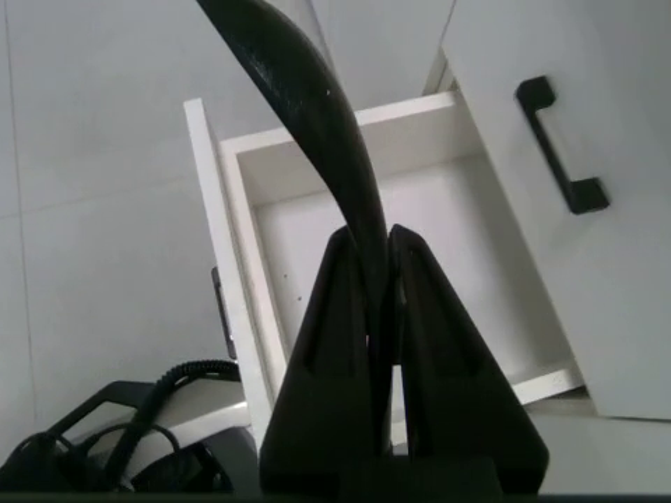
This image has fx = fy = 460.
Prompt: How much further away from here is the surface at (439, 28) than the surface at (537, 74), in cm?
Response: 13.7

Prompt: Distance to the surface at (439, 71) exceeds distance to the surface at (238, 211) by how much, in cm?
Response: 7.9

Prompt: Is the surface at (228, 164) at a shallower depth than the surface at (543, 127)? Write 1 for yes and 0 for no.
Response: 0

Prompt: Estimate the real-world distance between the surface at (228, 164) and the surface at (439, 71). I need it in cm.
Response: 24.7

Prompt: Distance between the surface at (543, 127) and the surface at (238, 211) please
I need it in cm.
Response: 25.6

Prompt: Determine whether the surface at (523, 361) is located at a distance greater than 30 centimeters from the camera. Write 1 for yes and 0 for no.
Response: 1

Prompt: Any idea how far the surface at (439, 28) is from the surface at (537, 74), in cm?
Response: 17.4

